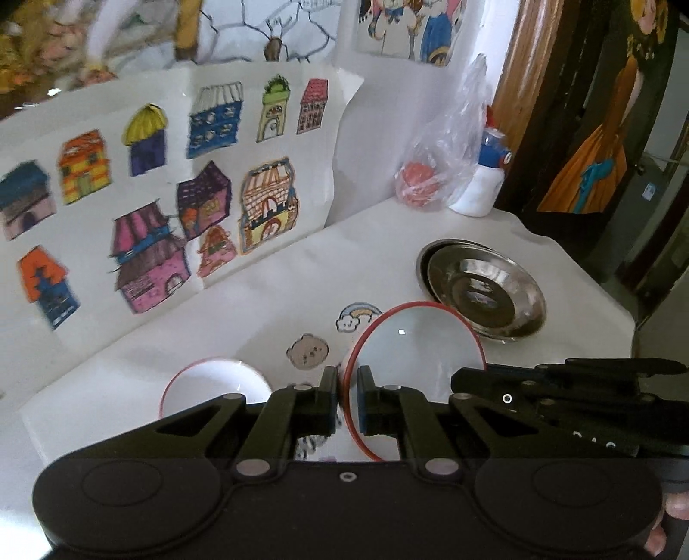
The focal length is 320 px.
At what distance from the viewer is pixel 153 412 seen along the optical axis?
0.225 meters

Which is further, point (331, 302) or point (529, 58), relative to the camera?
point (529, 58)

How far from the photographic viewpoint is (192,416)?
0.081 m

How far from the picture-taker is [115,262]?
0.224 meters

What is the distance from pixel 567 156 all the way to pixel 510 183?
311mm

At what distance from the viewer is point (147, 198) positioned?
218 millimetres

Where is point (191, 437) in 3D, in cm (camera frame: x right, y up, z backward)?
(-3.9, -3.5, -6.8)

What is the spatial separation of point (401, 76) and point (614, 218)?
1462 millimetres

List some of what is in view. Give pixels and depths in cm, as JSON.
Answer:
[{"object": "table", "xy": [267, 310], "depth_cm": 32.4}, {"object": "red-rimmed bowl", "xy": [424, 344], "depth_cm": 16.5}, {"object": "steel plates", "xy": [482, 288], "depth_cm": 38.8}]

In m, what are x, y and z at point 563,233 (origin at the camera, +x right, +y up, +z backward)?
(0.811, 0.238, -1.000)

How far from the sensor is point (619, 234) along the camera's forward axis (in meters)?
1.242

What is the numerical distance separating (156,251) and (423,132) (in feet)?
1.323

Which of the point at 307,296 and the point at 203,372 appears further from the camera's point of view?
the point at 307,296

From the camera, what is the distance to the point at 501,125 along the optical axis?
0.492 metres

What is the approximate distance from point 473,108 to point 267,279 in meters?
0.364

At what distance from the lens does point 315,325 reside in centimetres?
32.3

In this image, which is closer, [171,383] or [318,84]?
[171,383]

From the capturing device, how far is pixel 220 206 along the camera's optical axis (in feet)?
0.945
